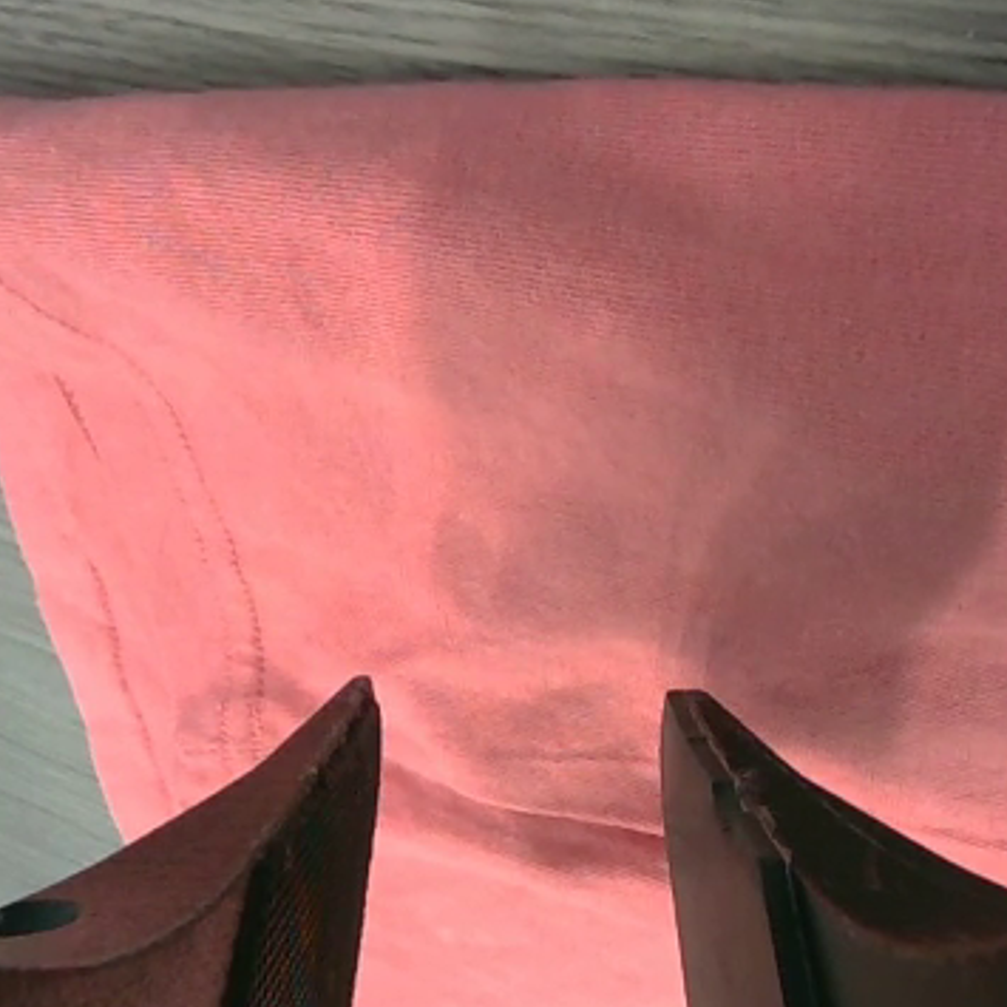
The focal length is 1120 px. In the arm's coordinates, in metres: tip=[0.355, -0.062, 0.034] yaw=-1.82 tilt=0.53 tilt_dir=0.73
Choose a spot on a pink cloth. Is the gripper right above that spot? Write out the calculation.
Pink cloth: at (994, 438)
Where the gripper would land: (571, 651)
Error right in the picture ~ 0.049 m
Error up in the picture ~ 0.048 m
Picture right, in the arm's axes = (cos(yaw), sin(yaw)) = (cos(-1.82), sin(-1.82)) = (-0.247, -0.969)
Picture up, in the arm's axes = (-sin(yaw), cos(yaw)) = (0.969, -0.247)
Move = error right * picture right + error up * picture up = 0.049 * (-0.247, -0.969) + 0.048 * (0.969, -0.247) = (0.034, -0.059) m
Target = tip + move = (0.355, -0.062) + (0.034, -0.059) = (0.389, -0.121) m
Distance to move = sqrt(0.034**2 + (-0.059)**2) = 0.068 m
Lined up (within 0.02 m)? 0.068 >= 0.02, so no
